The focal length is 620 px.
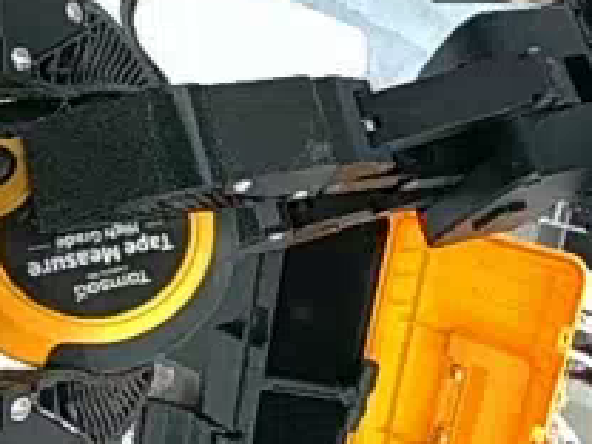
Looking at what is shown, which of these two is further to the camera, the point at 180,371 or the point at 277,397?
the point at 277,397

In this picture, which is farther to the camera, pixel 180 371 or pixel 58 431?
pixel 180 371

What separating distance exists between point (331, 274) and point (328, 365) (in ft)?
0.285

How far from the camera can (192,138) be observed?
13.1cm

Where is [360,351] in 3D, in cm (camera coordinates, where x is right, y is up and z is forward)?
(6.0, -11.8, 56.1)

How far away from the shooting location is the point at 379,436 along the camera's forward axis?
62.3 cm

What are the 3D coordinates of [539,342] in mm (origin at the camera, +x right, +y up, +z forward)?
(213, -106, 520)

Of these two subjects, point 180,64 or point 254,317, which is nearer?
point 254,317

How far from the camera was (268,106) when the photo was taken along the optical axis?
0.135 meters

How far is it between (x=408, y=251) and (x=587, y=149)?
0.410 meters

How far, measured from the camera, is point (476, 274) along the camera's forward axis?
0.556m

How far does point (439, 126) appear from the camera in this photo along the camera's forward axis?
0.154m

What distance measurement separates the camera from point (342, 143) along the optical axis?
0.142 meters

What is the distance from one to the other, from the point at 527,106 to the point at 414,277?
435mm

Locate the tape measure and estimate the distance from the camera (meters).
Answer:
(101, 283), 0.155 meters

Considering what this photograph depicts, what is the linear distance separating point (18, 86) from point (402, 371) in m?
0.521

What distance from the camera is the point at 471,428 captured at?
22.16 inches

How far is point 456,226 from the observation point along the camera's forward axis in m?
0.200
